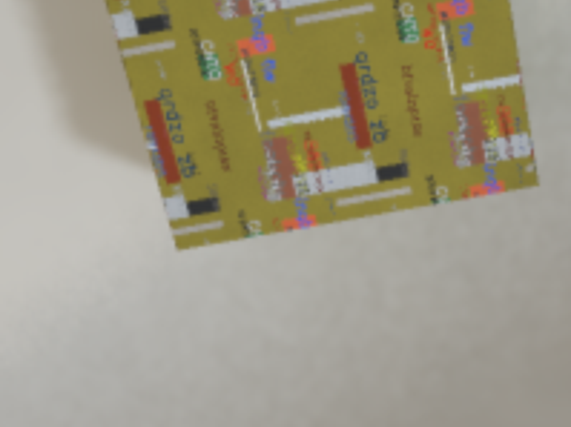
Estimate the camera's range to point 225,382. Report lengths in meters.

0.484

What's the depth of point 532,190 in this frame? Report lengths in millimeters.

449

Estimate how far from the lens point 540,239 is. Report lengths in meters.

0.456

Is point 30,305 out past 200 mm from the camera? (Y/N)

Y

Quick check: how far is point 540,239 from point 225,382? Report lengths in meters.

0.117

